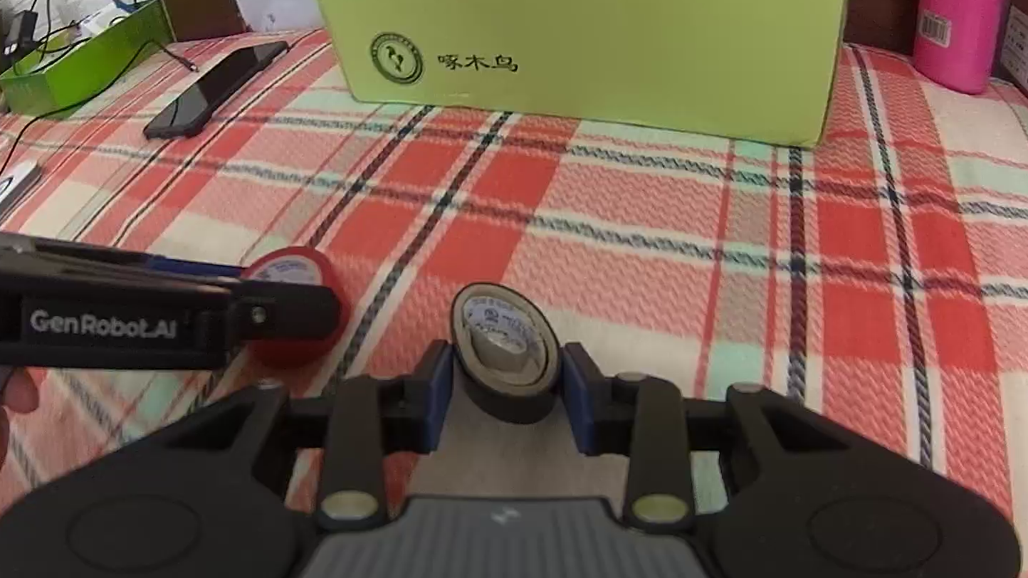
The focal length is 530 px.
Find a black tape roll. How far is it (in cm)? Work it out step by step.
Position in the image: (504, 340)
Edge pixels: (491, 283), (525, 422)
Span in pixels = √((525 − 491)² + (422 − 283)²) = 143 px
True span ≈ 4.0 cm
Depth = focal length × true span / span in pixels = 530 × 4.0 / 143 = 14.8 cm
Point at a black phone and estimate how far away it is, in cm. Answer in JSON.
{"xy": [184, 118], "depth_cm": 34.9}
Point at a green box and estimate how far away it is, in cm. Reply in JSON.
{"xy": [702, 48], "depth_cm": 21.6}
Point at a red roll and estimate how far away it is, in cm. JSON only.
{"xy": [307, 260], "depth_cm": 18.7}
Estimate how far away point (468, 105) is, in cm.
29.5
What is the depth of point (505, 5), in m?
0.24
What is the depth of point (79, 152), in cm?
37.5
